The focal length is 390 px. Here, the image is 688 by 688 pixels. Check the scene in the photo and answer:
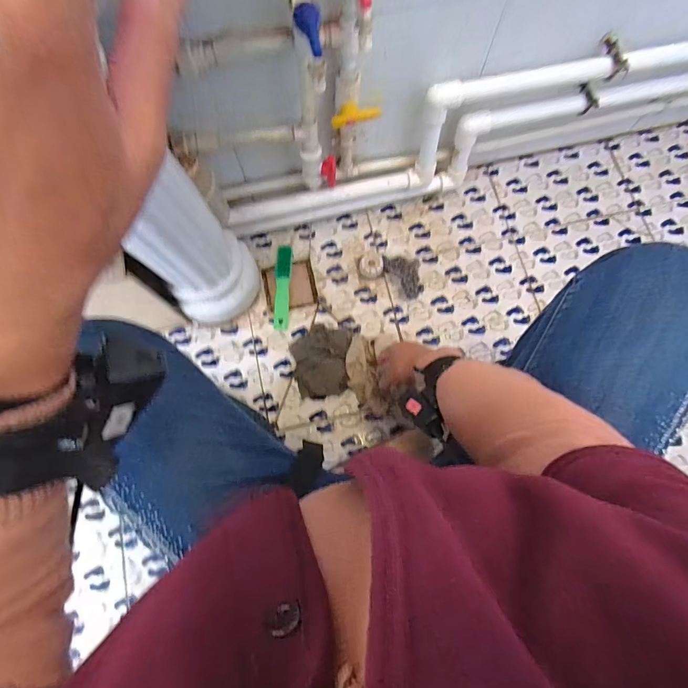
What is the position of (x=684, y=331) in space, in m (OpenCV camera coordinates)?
(0.290, -0.011, 0.334)

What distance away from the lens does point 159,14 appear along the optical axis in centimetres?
13.9

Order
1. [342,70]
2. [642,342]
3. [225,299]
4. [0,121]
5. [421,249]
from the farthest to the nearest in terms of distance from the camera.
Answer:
[421,249] → [225,299] → [342,70] → [642,342] → [0,121]

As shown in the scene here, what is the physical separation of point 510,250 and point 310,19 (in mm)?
631

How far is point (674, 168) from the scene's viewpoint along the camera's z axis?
0.92 metres

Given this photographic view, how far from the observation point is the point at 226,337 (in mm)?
822

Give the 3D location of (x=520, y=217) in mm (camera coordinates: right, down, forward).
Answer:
(401, -287, 891)

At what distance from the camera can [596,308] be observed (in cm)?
36.9

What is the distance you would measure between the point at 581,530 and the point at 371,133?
30.24 inches

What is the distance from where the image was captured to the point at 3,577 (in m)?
0.18

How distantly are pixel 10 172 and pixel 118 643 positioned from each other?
0.21 m

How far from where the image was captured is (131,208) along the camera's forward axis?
14.7 cm

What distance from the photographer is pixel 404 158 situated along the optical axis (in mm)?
796

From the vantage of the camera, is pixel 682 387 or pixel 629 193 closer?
pixel 682 387

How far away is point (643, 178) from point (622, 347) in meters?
0.82

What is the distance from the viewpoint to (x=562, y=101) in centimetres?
76.3

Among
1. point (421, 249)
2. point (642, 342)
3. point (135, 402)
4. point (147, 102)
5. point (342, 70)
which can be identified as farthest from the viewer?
point (421, 249)

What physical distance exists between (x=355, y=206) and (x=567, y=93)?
1.482 ft

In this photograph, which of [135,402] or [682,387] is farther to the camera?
[682,387]

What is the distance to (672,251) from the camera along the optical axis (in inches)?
13.80

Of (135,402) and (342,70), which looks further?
(342,70)

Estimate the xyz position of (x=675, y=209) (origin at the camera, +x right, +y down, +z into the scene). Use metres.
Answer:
(0.752, -0.306, 0.890)

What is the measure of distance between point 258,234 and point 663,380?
77.5 cm
